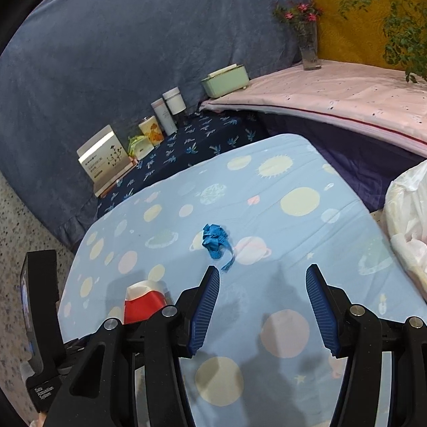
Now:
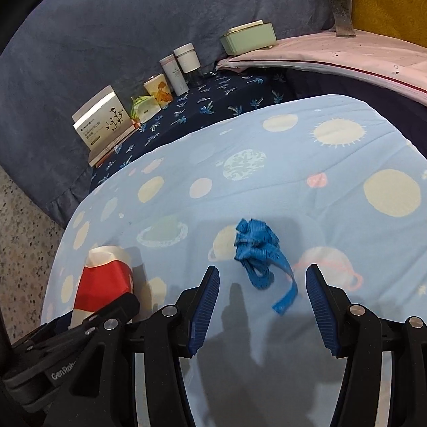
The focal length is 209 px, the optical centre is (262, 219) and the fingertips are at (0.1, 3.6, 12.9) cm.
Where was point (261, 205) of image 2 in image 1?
[220, 217]
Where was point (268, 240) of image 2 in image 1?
[220, 234]
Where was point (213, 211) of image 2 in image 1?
[193, 223]
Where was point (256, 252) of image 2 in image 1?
[213, 240]
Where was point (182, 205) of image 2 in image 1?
[174, 222]
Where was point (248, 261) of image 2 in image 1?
[209, 245]
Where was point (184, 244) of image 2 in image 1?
[176, 244]
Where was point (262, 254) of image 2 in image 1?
[216, 241]
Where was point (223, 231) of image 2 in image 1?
[198, 234]
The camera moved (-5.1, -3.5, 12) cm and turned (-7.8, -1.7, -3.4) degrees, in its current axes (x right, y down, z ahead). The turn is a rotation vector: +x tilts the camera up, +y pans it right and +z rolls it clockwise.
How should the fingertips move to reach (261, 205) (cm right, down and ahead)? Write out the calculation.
Match in image 1: (220, 217)
Lens distortion: small
With the camera's turn undone = (220, 217) rotated by (7.8, 1.7, 3.4) degrees = (227, 186)
Parallax in x = 227 - 261 = -34 px
Pixels from centre = 227 - 262 = -35 px
Depth = (focal length × move right - pixels from centre × move ahead) / parallax = (209 × (-5.1) - (-35) × 12) / (-34) = (-1065.9 - (-420)) / (-34) = -645.9 / (-34) = 19.0 cm
Right of the camera = (x - centre x) × depth / focal length = (261 - 262) × 19.0 / 209 = -0.1 cm
Down from the camera = (y - centre y) × depth / focal length = (205 - 219) × 19.0 / 209 = -1.3 cm
Offset = (right, down, depth) - fingertips = (-0.1, -1.3, 19.0) - (0.1, 3.6, 12.9) = (-0.2, -4.9, 6.1) cm
Between the fingers? no
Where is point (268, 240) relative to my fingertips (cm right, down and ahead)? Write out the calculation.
Match in image 1: (220, 234)
Lens distortion: small
With the camera's turn undone = (220, 234) rotated by (7.8, 1.7, 3.4) degrees = (226, 203)
Parallax in x = 226 - 268 = -42 px
Pixels from centre = 226 - 262 = -36 px
Depth = (focal length × move right - pixels from centre × move ahead) / parallax = (209 × (-5.1) - (-36) × 12) / (-42) = (-1065.9 - (-432)) / (-42) = -633.9 / (-42) = 15.1 cm
Right of the camera = (x - centre x) × depth / focal length = (268 - 262) × 15.1 / 209 = 0.4 cm
Down from the camera = (y - centre y) × depth / focal length = (240 - 219) × 15.1 / 209 = 1.5 cm
Offset = (right, down, depth) - fingertips = (0.4, 1.5, 15.1) - (0.1, 3.6, 12.9) = (0.3, -2.1, 2.2) cm
Between the fingers? no
